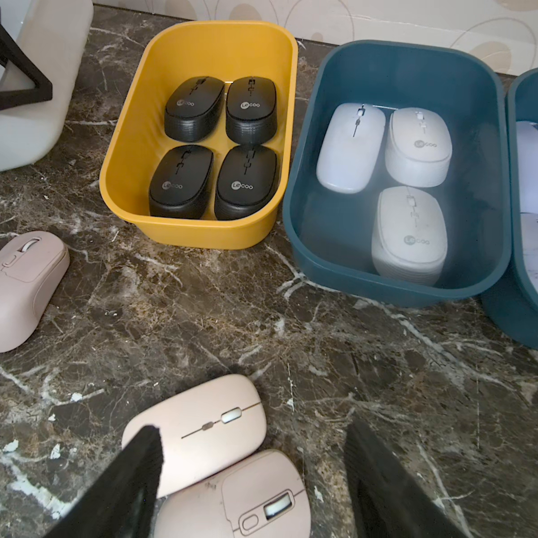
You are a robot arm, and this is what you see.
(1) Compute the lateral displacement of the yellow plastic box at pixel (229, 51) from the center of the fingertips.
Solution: 3.1 centimetres left
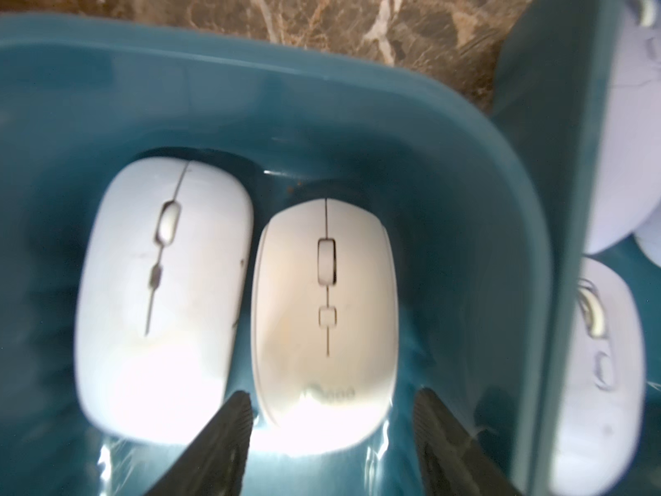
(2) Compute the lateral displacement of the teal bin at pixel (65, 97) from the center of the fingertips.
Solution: 7.0 centimetres left
